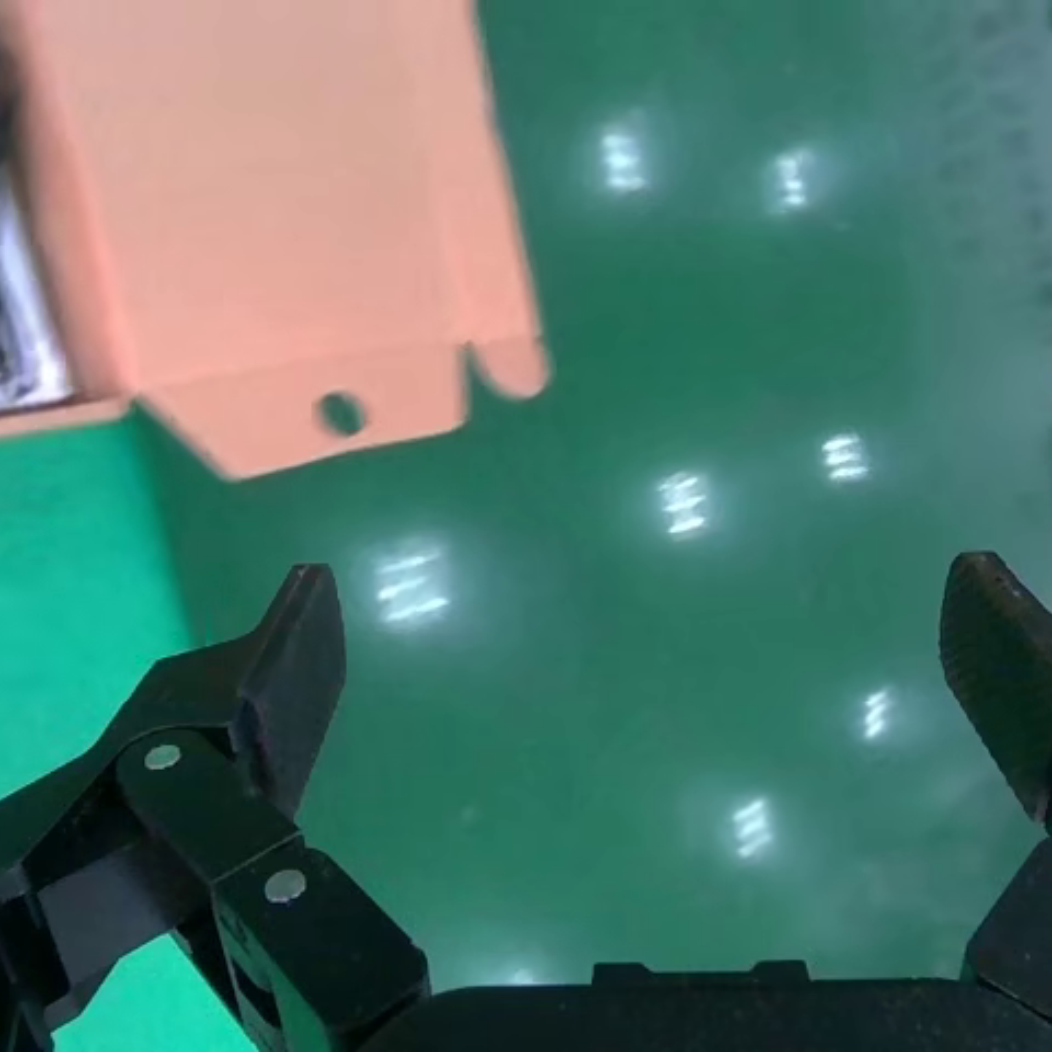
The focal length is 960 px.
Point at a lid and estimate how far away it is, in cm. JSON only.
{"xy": [259, 196], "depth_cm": 42.7}
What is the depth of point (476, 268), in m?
0.51
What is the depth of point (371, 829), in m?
0.48
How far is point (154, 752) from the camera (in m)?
0.10
